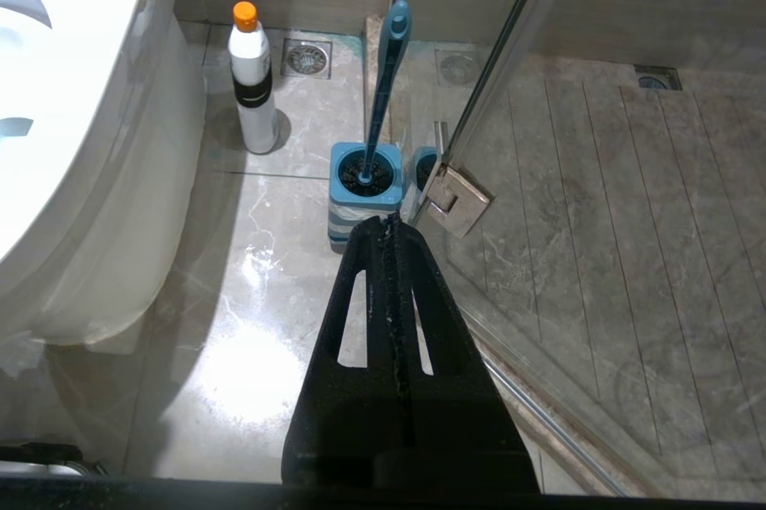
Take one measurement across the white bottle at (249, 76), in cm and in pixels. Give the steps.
Actual size ≈ 5.7 cm
Edge pixels: (234, 79), (272, 74)
Apparent size = √((272 - 234)² + (79 - 74)²) = 38 px
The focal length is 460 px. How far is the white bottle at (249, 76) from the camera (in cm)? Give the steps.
Depth = focal length · actual size / apparent size = 460 · 5.7 / 38 = 69.0 cm
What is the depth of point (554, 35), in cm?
30.6
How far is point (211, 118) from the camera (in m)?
0.849
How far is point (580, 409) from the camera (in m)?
0.646
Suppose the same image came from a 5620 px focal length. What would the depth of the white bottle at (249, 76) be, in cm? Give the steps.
Depth = focal length · actual size / apparent size = 5620 · 5.7 / 38 = 843.0 cm
